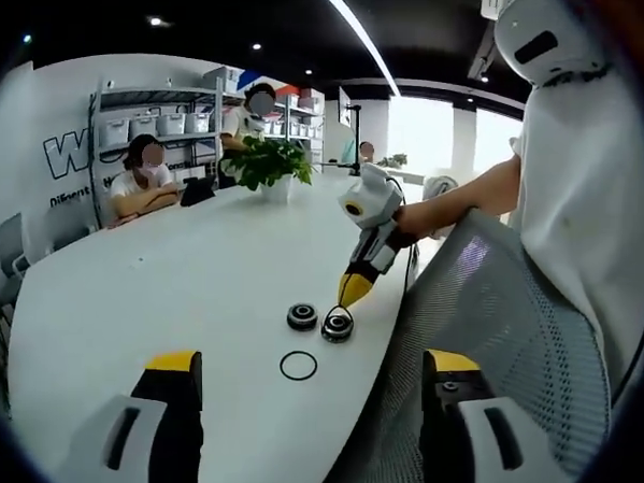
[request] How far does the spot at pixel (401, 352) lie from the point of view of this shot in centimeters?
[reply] 26.7 cm
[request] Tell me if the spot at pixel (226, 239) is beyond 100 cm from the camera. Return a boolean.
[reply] false
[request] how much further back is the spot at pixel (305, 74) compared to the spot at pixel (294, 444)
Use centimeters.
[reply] 383.1 cm
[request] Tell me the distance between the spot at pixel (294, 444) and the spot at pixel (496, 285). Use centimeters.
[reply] 25.1 cm
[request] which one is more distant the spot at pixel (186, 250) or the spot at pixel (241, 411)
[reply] the spot at pixel (186, 250)
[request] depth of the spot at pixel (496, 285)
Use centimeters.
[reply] 17.8 cm
